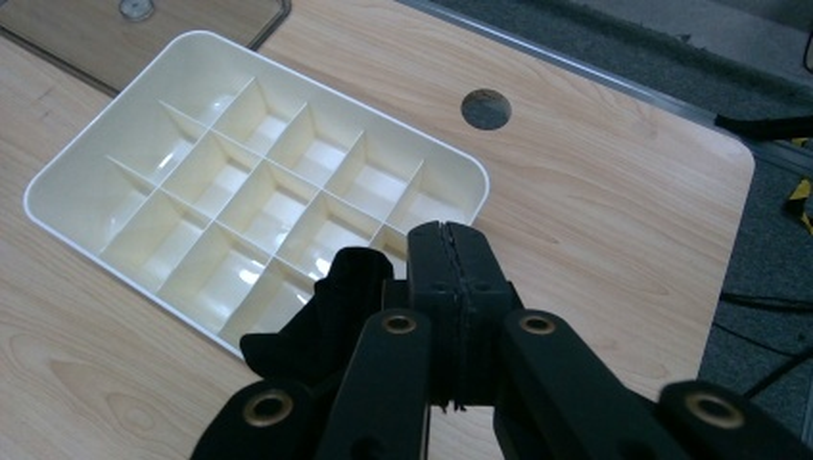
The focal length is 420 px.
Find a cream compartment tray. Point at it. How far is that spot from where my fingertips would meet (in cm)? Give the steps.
Where the fingertips would meet: at (438, 261), depth ≈ 11.2 cm
Cream compartment tray: at (234, 171), depth ≈ 38.6 cm
Ahead = object depth − fingertip depth = 38.6 − 11.2 = 27.4 cm
Right of the fingertips ≈ -16.7 cm
Down from the fingertips ≈ -6.4 cm
Total distance = √(ahead² + right² + down²) = √(27.4² + (-16.7)² + (-6.4)²) = 32.7 cm
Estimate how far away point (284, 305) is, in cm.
34.0
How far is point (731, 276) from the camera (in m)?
0.925
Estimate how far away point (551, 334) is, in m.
0.071
